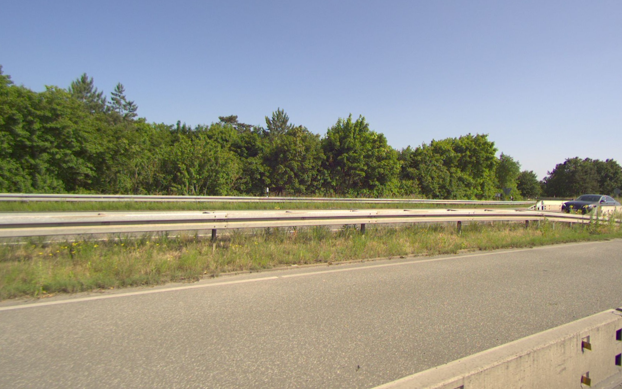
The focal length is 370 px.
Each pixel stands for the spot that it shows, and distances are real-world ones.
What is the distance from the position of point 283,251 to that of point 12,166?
66.4 feet

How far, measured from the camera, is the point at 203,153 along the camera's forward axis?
86.8 ft

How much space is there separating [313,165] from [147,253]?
26.6 meters

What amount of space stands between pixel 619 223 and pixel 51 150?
2871 centimetres

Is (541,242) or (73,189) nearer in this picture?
(541,242)

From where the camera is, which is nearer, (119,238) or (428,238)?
(119,238)

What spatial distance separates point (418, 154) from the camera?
1732 inches

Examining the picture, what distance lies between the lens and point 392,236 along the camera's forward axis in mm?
9410

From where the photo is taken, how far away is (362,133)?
35.1 meters

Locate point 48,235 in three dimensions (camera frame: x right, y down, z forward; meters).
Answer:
(-5.10, 0.76, 6.99)

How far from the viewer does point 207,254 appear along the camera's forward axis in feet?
22.2

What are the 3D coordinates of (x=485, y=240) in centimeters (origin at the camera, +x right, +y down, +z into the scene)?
(480, 121, 1021)

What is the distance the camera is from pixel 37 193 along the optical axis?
16.9 metres

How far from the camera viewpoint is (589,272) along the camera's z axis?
702 cm

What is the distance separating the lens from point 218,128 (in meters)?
51.9

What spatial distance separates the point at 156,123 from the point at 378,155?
120 feet

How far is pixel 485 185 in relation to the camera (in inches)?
2044

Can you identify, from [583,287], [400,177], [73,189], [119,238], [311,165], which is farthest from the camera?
[400,177]

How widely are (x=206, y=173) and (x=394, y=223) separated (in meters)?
19.6

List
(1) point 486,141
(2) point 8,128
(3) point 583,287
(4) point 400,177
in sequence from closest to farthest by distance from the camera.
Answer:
(3) point 583,287
(2) point 8,128
(4) point 400,177
(1) point 486,141

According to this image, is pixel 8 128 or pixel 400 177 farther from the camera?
pixel 400 177

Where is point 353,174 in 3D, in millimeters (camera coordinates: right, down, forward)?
(4836, -2219, 42545)

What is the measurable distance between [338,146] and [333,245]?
2603 centimetres
